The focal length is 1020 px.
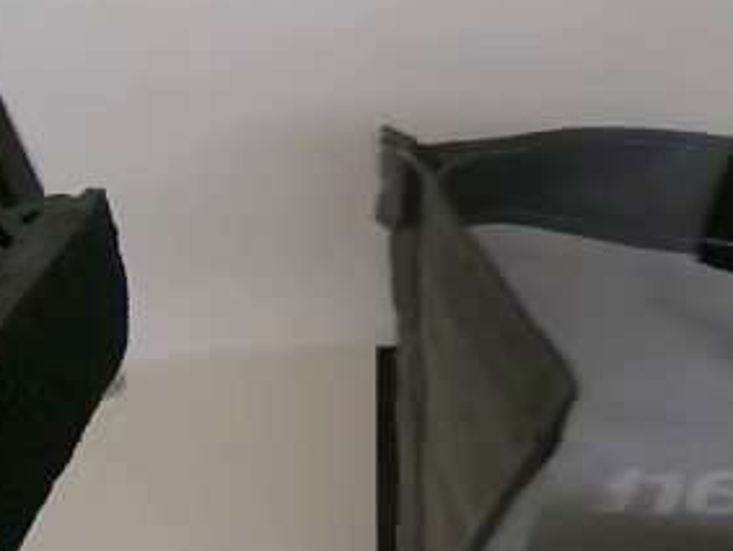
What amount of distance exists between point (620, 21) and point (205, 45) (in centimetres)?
18.0

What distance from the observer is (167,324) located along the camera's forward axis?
2.097 ft

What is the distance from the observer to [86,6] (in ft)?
1.415

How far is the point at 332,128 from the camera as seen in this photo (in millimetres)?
490

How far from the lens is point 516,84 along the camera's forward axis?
0.461m

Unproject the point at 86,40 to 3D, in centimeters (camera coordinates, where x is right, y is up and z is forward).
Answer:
(-11.7, 10.0, 44.7)

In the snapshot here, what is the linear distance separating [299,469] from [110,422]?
117 millimetres

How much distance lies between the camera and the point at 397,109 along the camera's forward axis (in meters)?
0.478

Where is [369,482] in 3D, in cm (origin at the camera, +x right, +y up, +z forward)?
(0.4, -11.9, 61.7)

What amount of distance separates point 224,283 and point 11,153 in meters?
0.140

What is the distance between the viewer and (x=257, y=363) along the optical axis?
2.175 ft

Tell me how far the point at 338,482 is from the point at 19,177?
24.5cm

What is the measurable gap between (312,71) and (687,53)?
0.170 meters

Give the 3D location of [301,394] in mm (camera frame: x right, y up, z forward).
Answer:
(-37, -71, 650)

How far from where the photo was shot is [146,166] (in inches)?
20.35

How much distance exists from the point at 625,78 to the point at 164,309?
30.7 centimetres

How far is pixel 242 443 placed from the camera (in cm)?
63.5

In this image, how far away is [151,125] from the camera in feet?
1.612
